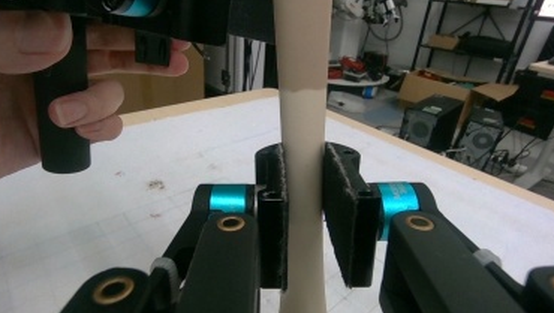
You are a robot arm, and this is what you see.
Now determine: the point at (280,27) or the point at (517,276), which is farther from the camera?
point at (517,276)
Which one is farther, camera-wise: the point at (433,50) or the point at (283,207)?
point at (433,50)
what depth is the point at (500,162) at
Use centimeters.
179.5
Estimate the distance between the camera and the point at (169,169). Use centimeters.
39.6
